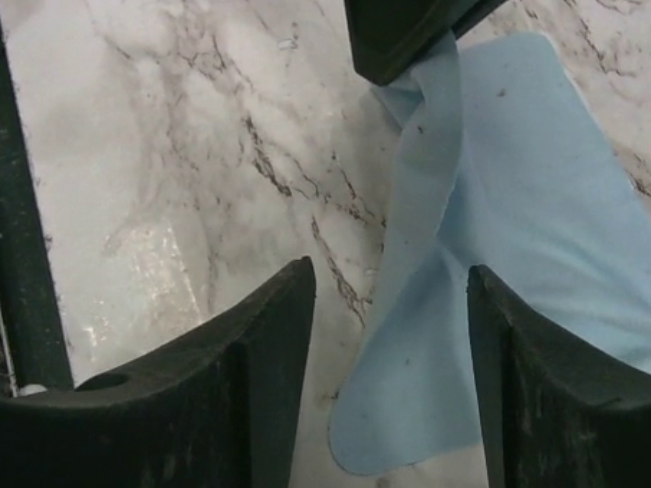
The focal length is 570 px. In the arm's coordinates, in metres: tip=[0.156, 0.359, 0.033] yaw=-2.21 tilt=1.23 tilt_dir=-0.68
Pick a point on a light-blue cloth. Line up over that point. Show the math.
Light-blue cloth: at (512, 184)
Where the gripper would land: (383, 292)
Gap right in the image ~ 0.042 m
Gap up in the image ~ 0.037 m
Image right, in the arm's axes = (cos(yaw), sin(yaw)) = (cos(-2.21), sin(-2.21)) = (-0.597, -0.803)
Image up, in the arm's axes = (-sin(yaw), cos(yaw)) = (0.803, -0.597)
Move = gap right * image right + gap up * image up = 0.042 * (-0.597, -0.803) + 0.037 * (0.803, -0.597) = (0.005, -0.056) m
New position = tip + move = (0.156, 0.359) + (0.005, -0.056) = (0.161, 0.303) m
Distance to move = sqrt(0.005**2 + (-0.056)**2) = 0.056 m
Lined up before moving (within 0.02 m)? 0.056 >= 0.02, so no
